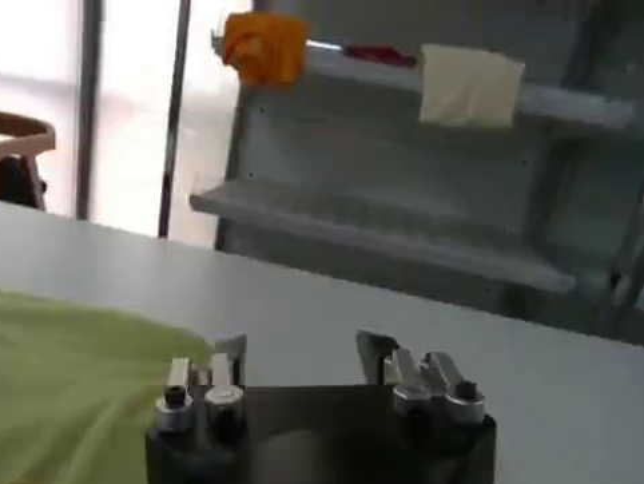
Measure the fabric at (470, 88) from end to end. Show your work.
Actual size ≈ 18.8 cm
Edges: (424, 83), (517, 94)
Apparent size = √((517 − 424)² + (94 − 83)²) = 94 px
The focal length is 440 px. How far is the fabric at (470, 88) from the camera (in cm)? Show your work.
Depth = focal length × actual size ÷ apparent size = 440 × 18.8 ÷ 94 = 88.0 cm
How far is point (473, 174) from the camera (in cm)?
129.8
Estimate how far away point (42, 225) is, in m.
0.499
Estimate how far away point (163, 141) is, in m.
1.679
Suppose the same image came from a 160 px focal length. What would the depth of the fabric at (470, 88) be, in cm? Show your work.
Depth = focal length × actual size ÷ apparent size = 160 × 18.8 ÷ 94 = 32.0 cm
